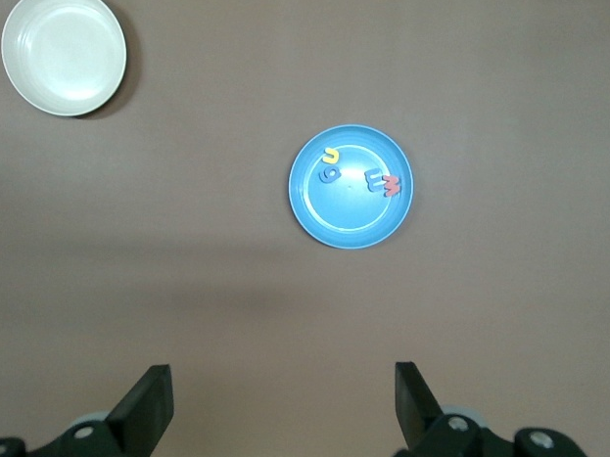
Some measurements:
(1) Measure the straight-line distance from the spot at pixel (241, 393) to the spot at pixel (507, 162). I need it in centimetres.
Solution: 60 centimetres
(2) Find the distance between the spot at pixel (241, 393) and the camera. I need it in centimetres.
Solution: 66 centimetres
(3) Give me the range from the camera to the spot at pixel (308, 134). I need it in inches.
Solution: 25 inches
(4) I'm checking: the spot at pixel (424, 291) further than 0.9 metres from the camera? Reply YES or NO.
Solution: NO
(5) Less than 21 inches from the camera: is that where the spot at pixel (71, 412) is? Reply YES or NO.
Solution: NO
